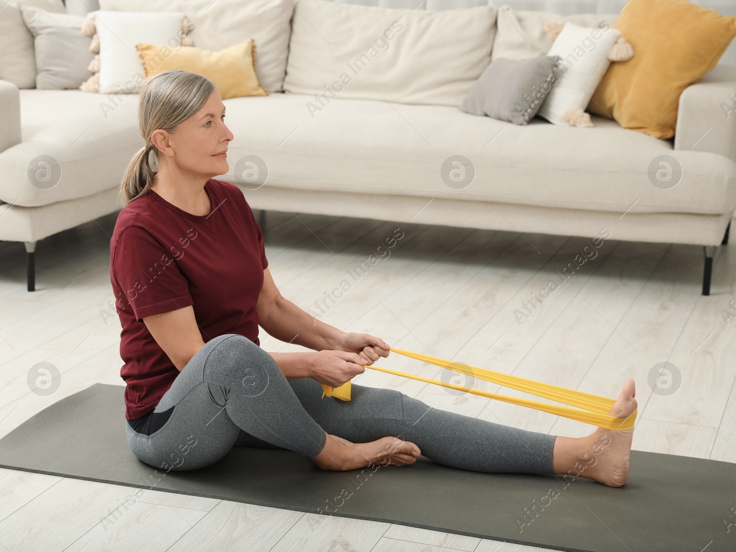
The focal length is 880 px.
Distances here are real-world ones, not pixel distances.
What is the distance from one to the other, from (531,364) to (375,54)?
196cm

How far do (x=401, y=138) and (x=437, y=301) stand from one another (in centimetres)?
67

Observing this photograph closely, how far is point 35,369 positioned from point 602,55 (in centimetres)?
227

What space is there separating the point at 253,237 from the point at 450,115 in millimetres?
1830

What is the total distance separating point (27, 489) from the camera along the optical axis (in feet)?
5.85

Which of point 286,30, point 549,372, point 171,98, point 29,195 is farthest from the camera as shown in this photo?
point 286,30

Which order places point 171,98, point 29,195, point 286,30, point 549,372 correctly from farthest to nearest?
point 286,30
point 29,195
point 549,372
point 171,98

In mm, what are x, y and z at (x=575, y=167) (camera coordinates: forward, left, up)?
(3048, -713, 372)

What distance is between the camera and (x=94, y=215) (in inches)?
128

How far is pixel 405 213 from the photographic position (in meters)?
3.32

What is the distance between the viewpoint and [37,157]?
291cm

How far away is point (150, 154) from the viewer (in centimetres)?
174

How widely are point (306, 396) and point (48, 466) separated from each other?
564 millimetres

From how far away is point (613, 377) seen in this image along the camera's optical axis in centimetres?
238

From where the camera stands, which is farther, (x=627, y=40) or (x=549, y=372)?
(x=627, y=40)

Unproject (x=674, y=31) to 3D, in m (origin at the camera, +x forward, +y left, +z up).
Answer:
(3.19, -1.10, 0.88)

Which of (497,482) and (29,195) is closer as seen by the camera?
(497,482)

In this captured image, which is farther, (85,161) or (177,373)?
(85,161)

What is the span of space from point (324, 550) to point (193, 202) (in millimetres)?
715

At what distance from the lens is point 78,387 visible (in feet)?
7.50

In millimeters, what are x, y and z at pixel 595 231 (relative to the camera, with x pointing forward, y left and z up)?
(3118, -800, 156)

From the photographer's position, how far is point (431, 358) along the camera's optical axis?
71.6 inches

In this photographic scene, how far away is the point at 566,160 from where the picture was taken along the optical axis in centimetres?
306
